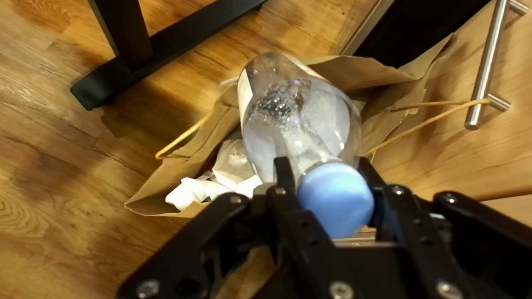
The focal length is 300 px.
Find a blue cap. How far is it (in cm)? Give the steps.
Position in the image: (335, 194)
Endpoints: (313, 169), (362, 225)
Apparent size = sqrt((362 - 313)**2 + (225 - 169)**2) = 74 px
Actual size ~ 3.4 cm
Distance from the camera = focal length * actual size / apparent size = 300 * 3.4 / 74 = 13.8 cm
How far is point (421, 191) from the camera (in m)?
0.328
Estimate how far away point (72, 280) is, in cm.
71.4
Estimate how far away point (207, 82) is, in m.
0.925
